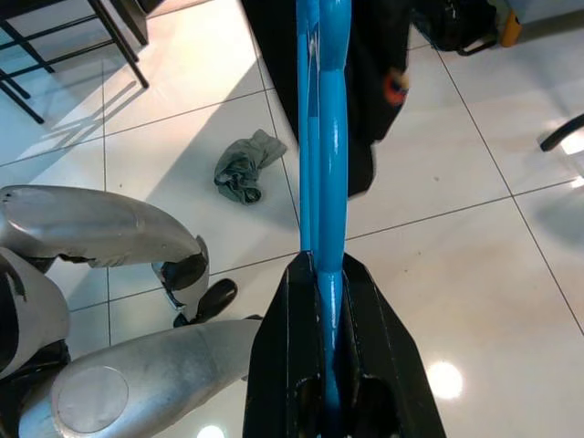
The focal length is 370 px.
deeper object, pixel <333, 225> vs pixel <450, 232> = pixel <450, 232>
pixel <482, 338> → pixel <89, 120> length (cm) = 131.7
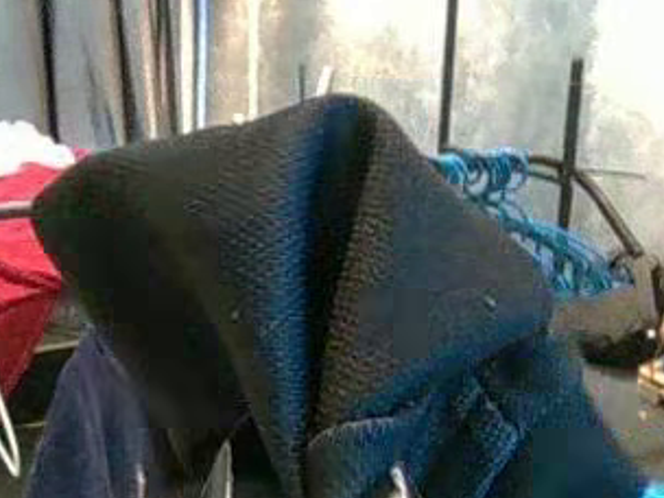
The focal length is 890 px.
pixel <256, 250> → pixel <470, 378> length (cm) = 2.9
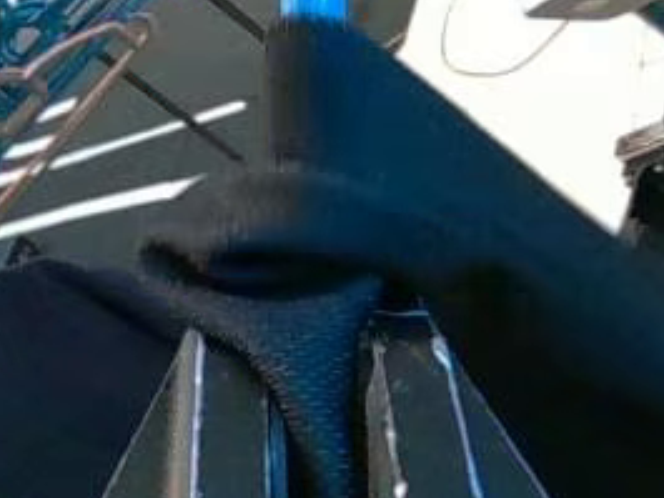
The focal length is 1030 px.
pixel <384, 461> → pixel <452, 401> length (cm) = 0.8
